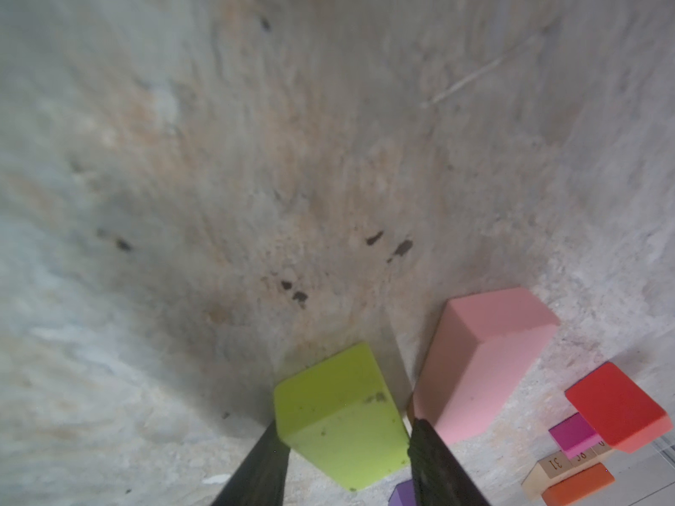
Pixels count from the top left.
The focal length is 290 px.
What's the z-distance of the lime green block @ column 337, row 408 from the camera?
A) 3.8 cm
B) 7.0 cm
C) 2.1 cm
B
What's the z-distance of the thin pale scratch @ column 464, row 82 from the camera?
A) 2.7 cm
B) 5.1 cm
B
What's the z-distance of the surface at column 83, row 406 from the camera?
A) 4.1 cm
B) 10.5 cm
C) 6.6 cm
C
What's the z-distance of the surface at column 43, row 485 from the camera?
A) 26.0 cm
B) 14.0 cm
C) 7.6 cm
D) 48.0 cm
C
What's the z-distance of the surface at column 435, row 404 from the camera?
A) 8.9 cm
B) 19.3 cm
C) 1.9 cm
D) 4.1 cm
A
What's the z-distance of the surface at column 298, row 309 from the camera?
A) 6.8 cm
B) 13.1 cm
A
